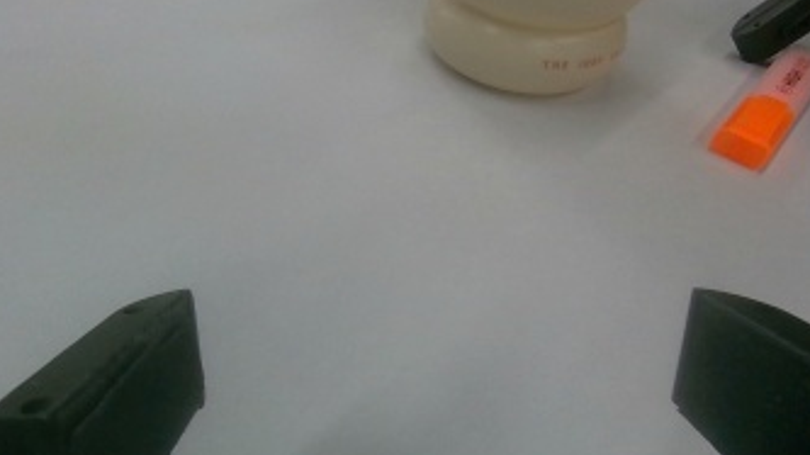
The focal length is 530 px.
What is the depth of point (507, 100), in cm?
25.4
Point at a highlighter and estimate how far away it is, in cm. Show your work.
Location: (752, 130)
Edges: (752, 91), (793, 121)
Size in pixels = √((793 − 752)² + (121 − 91)²) = 51 px
Physical size ≈ 2.4 cm
Depth = focal length × physical size / size in pixels = 530 × 2.4 / 51 = 24.9 cm
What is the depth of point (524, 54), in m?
0.235
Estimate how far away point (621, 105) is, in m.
0.260
